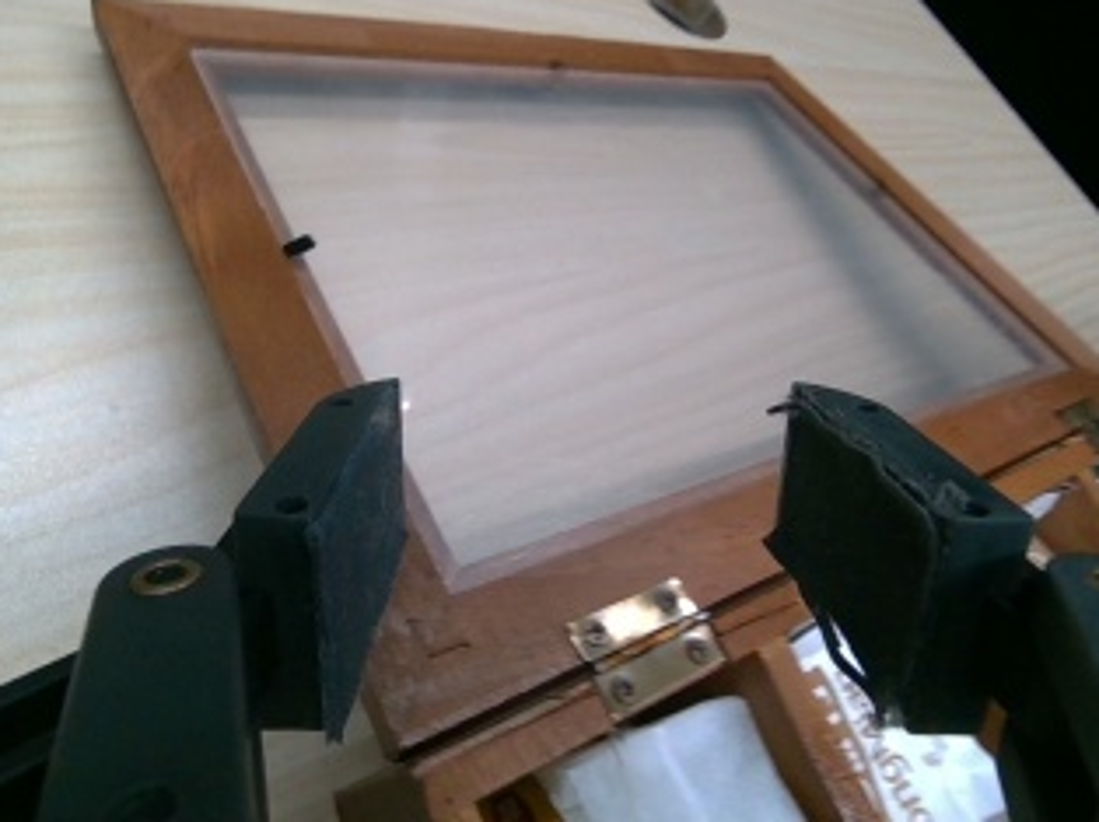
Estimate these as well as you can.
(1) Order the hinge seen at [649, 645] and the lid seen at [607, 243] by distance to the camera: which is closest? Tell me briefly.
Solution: The hinge is closer to the camera.
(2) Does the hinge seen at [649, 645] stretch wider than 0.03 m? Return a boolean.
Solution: false
